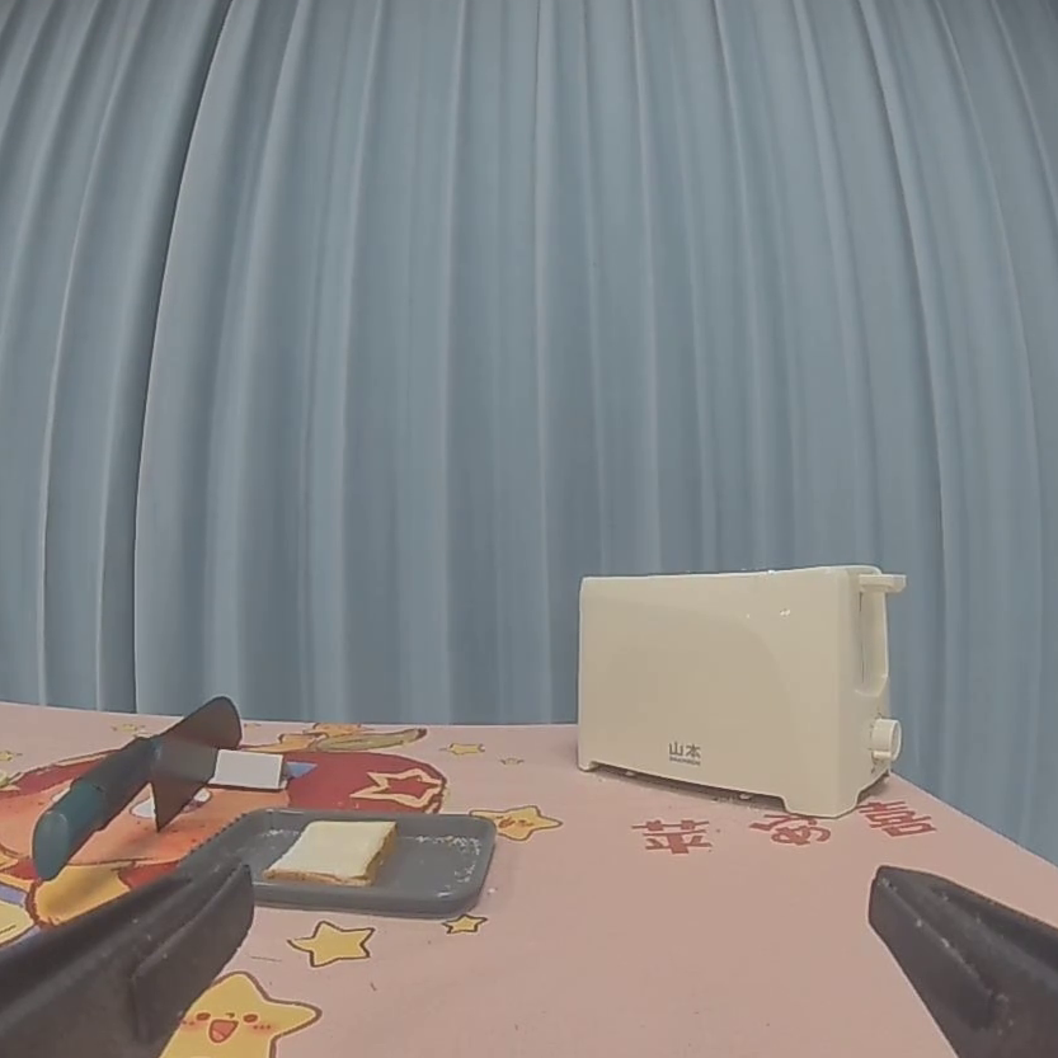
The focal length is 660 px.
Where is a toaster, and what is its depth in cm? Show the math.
Location: (748, 682)
Edge pixels: (738, 791), (742, 572)
Span in pixels = sqrt((742 - 738)**2 + (791 - 572)**2) = 219 px
Actual span ~ 15.1 cm
Distance from the camera = focal length * actual span / span in pixels = 660 * 15.1 / 219 = 45.5 cm
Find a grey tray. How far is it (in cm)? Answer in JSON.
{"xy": [435, 865], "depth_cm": 33.3}
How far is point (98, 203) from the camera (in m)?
1.254
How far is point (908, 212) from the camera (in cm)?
124.6
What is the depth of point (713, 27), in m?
1.287
